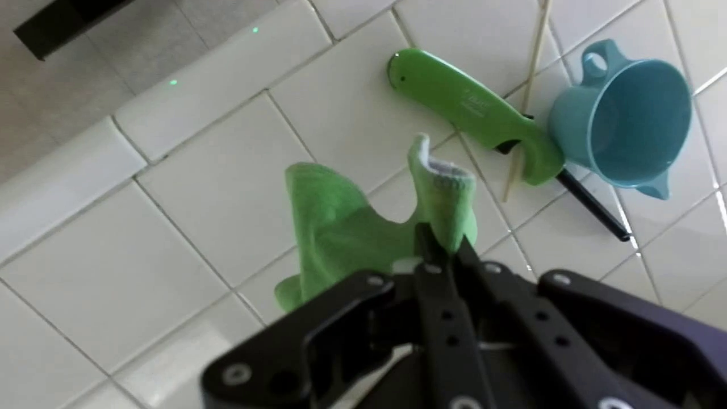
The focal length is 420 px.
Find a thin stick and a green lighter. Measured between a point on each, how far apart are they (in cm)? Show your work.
Thin stick: pixel (534, 68), depth: about 34.9 cm
Green lighter: pixel (466, 102), depth: about 31.8 cm
Offset in the image plane: about 7.4 cm
Depth offset = 34.9 - 31.8 = 3.1 cm
Straight-line distance = sqrt(offset in the image plane^2 + depth offset^2) = sqrt(7.4^2 + 3.1^2) = 8.0 cm
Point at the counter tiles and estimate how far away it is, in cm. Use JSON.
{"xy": [187, 244], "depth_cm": 31.0}
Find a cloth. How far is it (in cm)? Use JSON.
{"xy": [340, 221], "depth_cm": 18.6}
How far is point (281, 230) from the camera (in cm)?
32.6
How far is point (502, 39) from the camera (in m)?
0.34
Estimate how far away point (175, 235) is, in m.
0.31
